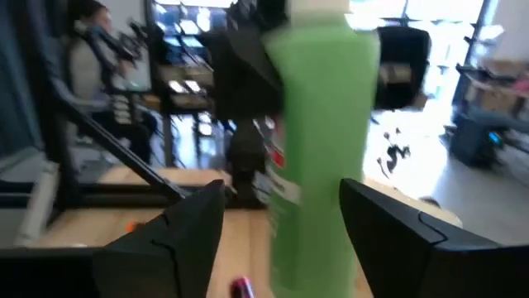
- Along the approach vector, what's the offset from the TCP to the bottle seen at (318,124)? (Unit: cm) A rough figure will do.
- 1 centimeter
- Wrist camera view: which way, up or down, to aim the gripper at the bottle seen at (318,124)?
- up
